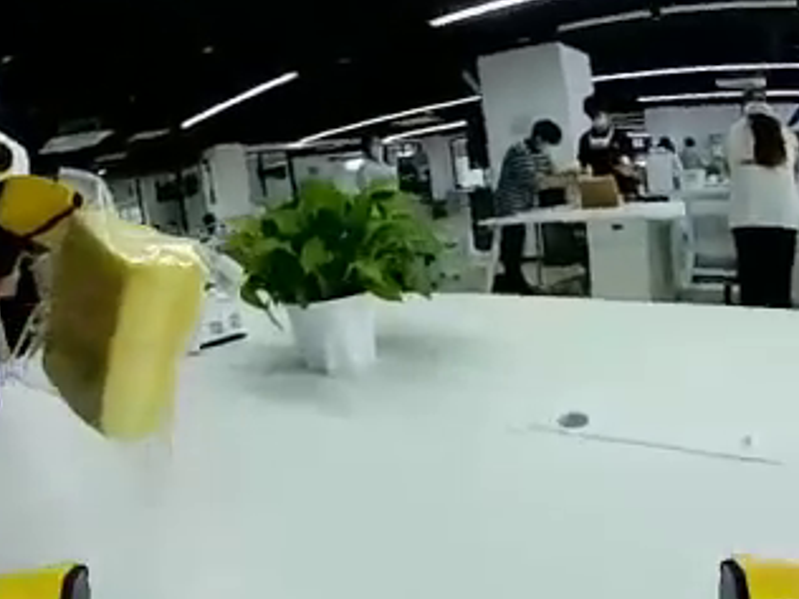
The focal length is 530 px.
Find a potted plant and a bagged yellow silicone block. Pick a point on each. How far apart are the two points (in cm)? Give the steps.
Potted plant: at (332, 251), depth ~ 81.6 cm
Bagged yellow silicone block: at (130, 284), depth ~ 18.2 cm
Gap across the image ~ 11.2 cm
Depth gap = 81.6 - 18.2 = 63.4 cm
Total distance = sqrt(gap across the image**2 + depth gap**2) = sqrt(11.2**2 + 63.4**2) = 64.4 cm
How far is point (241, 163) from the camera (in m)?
5.33
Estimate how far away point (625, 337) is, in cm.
86.7
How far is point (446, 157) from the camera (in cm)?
587.4
